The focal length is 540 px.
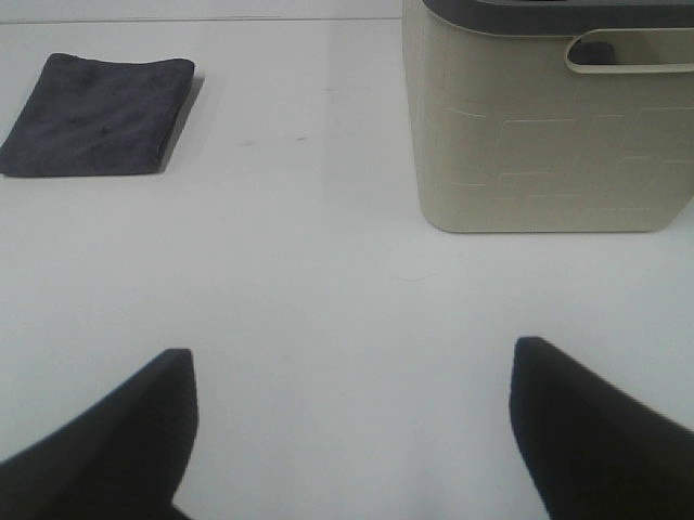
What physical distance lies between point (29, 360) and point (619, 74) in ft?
1.413

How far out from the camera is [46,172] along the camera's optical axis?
509mm

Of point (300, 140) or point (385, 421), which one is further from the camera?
point (300, 140)

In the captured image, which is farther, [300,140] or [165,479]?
[300,140]

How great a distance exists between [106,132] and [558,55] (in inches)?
16.18

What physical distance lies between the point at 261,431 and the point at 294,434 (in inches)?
0.85

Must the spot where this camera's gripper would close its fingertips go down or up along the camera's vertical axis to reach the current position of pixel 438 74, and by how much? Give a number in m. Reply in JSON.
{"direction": "up", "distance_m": 0.135}

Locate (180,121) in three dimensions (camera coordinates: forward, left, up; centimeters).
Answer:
(56.5, 17.3, 12.4)

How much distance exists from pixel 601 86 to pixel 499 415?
0.705 feet

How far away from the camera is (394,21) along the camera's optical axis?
687mm

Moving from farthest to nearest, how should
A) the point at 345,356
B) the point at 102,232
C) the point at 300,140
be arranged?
the point at 300,140, the point at 102,232, the point at 345,356

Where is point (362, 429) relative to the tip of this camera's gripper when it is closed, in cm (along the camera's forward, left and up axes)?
(23.4, -1.0, -9.1)

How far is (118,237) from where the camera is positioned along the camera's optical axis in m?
0.464

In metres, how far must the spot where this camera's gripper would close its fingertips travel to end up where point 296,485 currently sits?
0.245

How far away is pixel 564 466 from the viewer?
0.318 feet

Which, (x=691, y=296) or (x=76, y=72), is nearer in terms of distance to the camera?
(x=691, y=296)

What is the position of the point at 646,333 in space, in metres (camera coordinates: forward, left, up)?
(0.395, -0.216, -0.066)

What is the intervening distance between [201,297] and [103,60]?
1.237ft

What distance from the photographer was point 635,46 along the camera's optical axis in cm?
37.5

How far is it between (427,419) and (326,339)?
9.1 centimetres

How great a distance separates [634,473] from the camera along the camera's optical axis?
0.075m

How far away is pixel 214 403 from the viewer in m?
0.368

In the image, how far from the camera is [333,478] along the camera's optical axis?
33.5cm

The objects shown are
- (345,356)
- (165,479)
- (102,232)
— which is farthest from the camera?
(102,232)

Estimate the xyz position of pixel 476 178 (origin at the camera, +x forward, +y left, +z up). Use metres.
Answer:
(0.395, -0.094, 0.046)

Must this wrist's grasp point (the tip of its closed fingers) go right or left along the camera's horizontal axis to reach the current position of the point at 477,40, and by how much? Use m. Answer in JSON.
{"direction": "right", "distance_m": 0.071}

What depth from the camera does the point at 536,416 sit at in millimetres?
108
